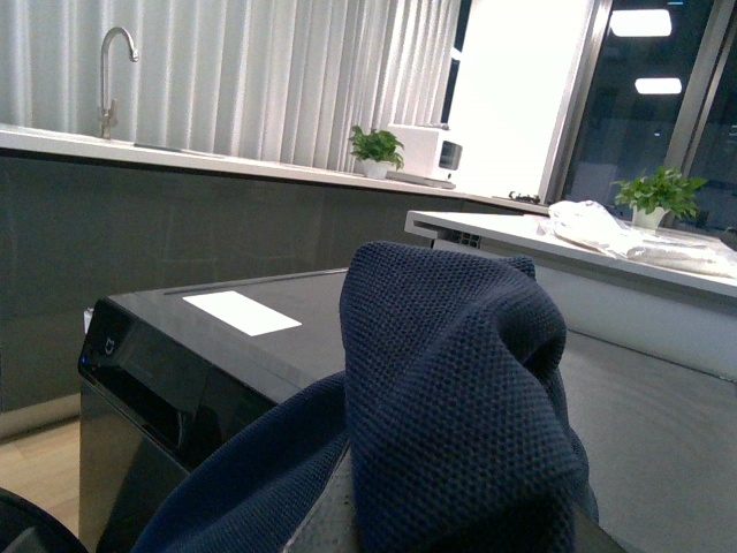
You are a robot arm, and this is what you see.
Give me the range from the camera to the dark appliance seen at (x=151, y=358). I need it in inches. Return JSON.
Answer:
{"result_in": 15.7}
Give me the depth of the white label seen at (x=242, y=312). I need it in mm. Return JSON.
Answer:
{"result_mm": 489}
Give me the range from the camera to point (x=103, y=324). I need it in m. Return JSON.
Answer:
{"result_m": 0.435}
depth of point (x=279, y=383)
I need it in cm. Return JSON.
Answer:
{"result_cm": 36.0}
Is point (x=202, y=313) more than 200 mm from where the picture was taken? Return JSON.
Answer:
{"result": true}
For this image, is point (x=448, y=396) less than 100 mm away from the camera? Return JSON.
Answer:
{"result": true}
